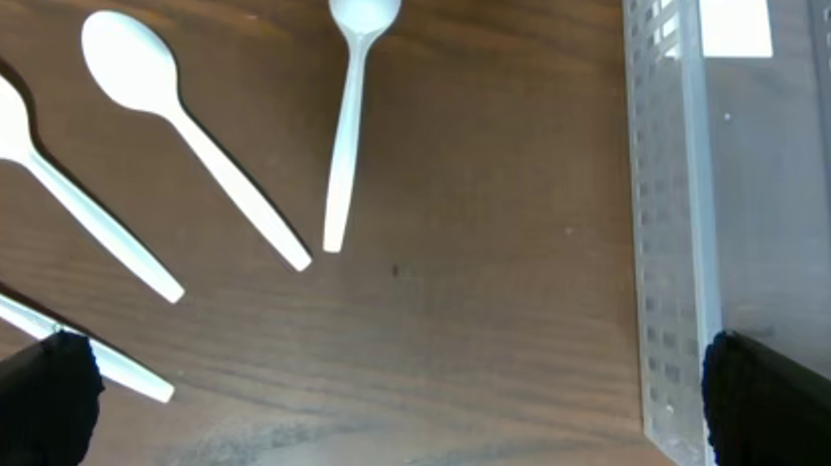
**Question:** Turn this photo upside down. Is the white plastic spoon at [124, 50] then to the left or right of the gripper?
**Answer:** right

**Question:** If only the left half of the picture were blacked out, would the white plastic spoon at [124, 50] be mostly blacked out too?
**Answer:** yes

